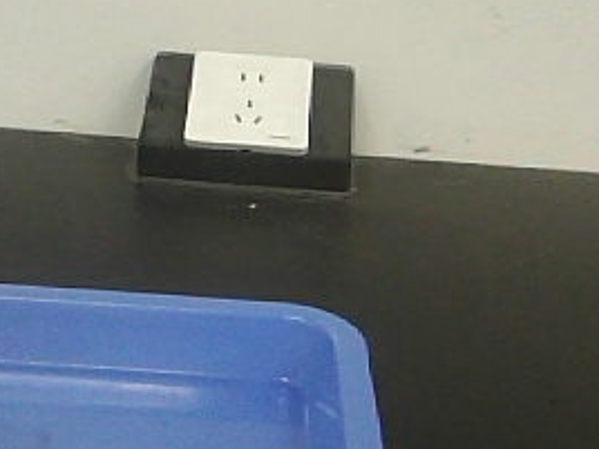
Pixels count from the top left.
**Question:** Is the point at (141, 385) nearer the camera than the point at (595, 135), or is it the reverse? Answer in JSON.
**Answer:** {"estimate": "point at (141, 385)"}

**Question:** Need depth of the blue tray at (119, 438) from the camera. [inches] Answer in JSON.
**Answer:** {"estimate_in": 17.3}

